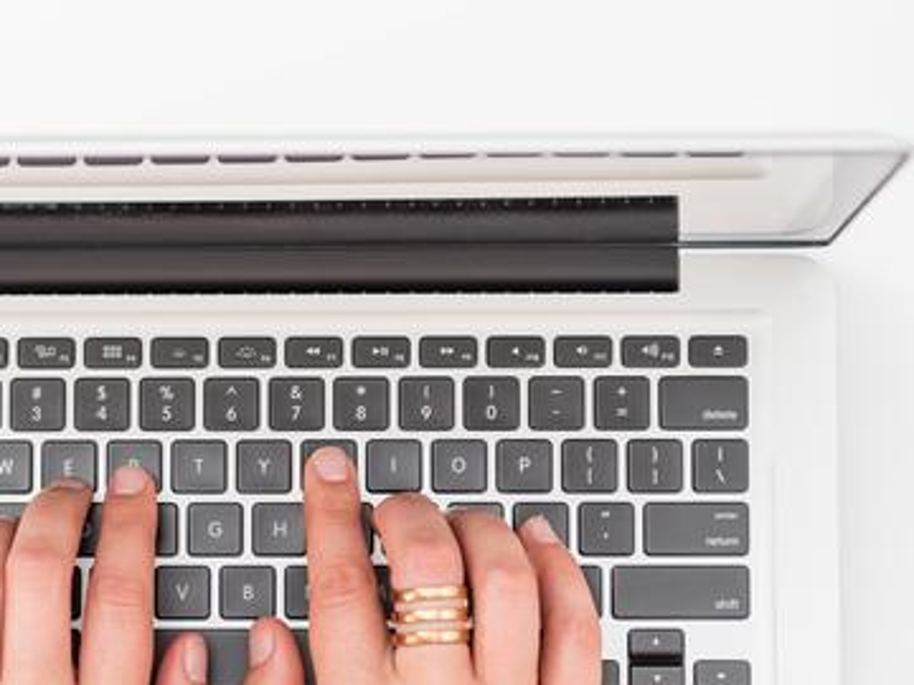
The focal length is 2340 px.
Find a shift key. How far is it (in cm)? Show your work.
Location: (681, 592)
Edges: (613, 592), (747, 592)
Span in the image = 747 - 613 = 134 px
Real span: about 3.9 cm
Depth = focal length * real span / span in the image = 2340 * 3.9 / 134 = 68.1 cm
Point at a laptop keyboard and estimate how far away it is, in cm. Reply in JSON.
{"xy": [247, 455], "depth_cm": 68.6}
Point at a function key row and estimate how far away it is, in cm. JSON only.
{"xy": [305, 351], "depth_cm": 68.9}
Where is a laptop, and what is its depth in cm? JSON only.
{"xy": [222, 391], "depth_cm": 68.9}
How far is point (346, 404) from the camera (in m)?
0.69
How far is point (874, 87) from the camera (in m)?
0.72
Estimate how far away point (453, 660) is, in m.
0.68
